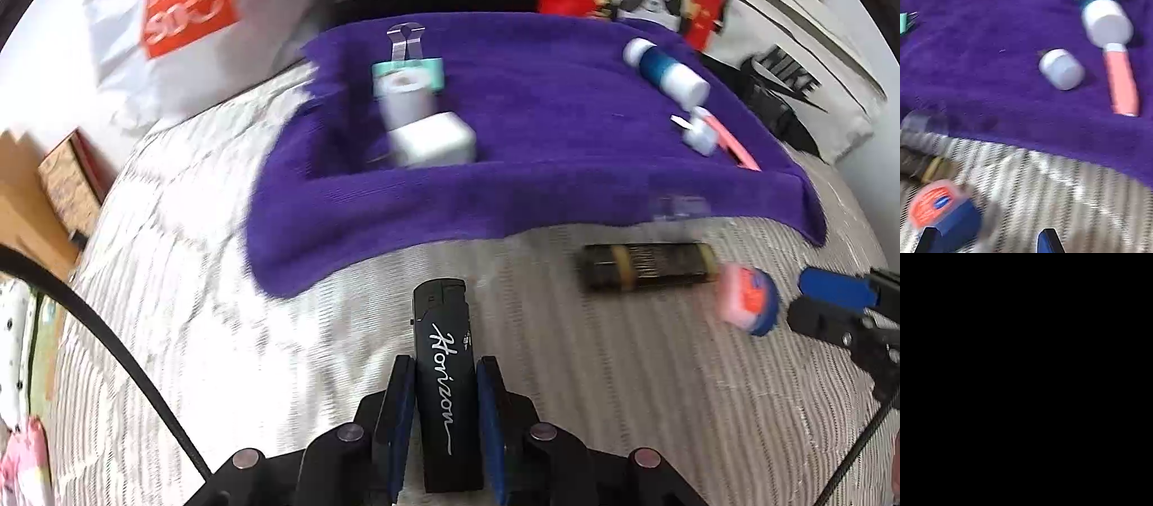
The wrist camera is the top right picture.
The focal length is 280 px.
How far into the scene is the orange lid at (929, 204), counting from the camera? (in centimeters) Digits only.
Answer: 14.7
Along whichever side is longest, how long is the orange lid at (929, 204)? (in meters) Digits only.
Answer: 0.032
